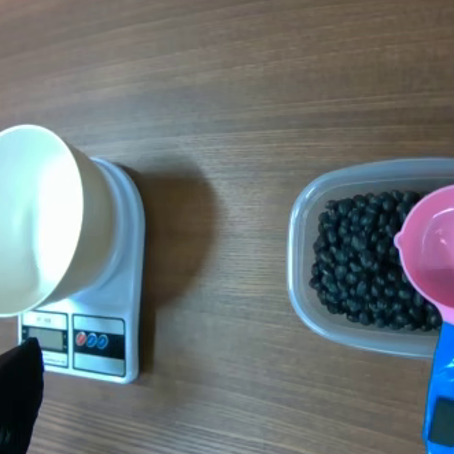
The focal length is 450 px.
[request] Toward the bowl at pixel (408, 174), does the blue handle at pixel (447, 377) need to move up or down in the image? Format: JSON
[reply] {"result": "up"}
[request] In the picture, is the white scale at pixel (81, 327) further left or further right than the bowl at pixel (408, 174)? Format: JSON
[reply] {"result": "left"}
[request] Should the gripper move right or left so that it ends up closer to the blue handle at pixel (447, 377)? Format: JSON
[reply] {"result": "right"}
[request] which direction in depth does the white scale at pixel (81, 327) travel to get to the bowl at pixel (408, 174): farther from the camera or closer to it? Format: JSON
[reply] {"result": "closer"}
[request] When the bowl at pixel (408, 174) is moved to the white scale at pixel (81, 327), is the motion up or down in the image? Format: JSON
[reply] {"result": "down"}
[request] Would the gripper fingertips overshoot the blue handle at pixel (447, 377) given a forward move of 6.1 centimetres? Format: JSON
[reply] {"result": false}
